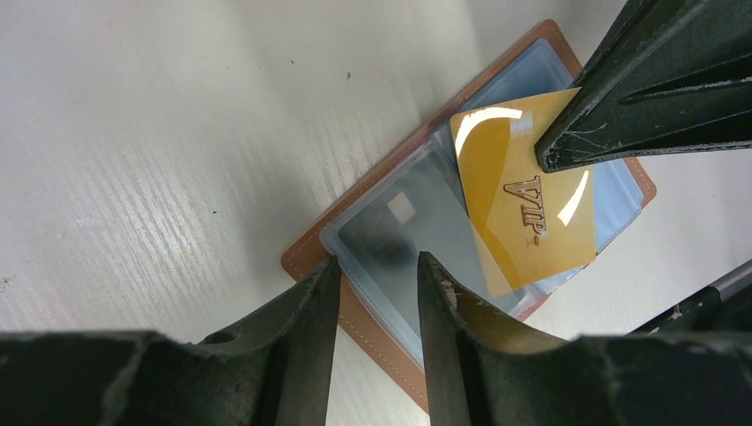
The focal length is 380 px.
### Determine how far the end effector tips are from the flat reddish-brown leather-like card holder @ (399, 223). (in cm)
2 cm.

